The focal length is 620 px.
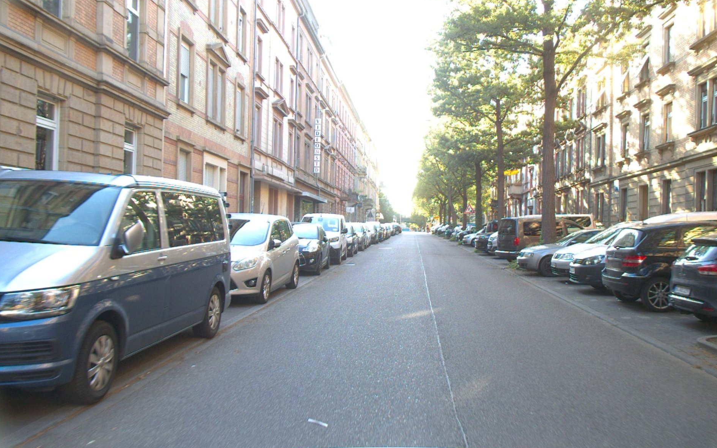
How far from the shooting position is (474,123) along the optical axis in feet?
148

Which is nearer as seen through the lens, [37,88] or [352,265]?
[37,88]

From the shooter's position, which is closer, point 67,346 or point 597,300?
point 67,346

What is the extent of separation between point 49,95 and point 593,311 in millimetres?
12221

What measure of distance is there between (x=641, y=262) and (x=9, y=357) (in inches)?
406

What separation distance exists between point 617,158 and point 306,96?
73.8 ft

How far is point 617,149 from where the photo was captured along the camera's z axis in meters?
36.0

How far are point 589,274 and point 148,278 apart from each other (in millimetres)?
10809

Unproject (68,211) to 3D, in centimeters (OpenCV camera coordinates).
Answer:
(-318, -13, 677)

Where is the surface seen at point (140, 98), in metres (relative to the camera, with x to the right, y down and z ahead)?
(-6.21, -3.41, 17.55)

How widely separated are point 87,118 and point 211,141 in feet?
31.2

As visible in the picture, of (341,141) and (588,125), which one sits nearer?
(588,125)

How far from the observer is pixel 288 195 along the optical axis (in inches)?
1617

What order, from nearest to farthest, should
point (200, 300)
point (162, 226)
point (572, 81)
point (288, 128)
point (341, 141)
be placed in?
point (162, 226) → point (200, 300) → point (572, 81) → point (288, 128) → point (341, 141)

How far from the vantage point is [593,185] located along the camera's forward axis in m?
40.3

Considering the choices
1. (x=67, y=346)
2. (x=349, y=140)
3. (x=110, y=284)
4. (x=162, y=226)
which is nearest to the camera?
(x=67, y=346)

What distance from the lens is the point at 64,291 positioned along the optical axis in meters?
4.77

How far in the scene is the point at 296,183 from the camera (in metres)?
42.4

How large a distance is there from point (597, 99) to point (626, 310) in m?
31.6

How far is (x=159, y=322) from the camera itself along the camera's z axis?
6.21m

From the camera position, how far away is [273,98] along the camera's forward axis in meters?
34.7

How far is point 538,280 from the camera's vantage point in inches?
686

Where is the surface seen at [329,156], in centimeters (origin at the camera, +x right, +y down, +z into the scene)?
(-272, -607, 5807)
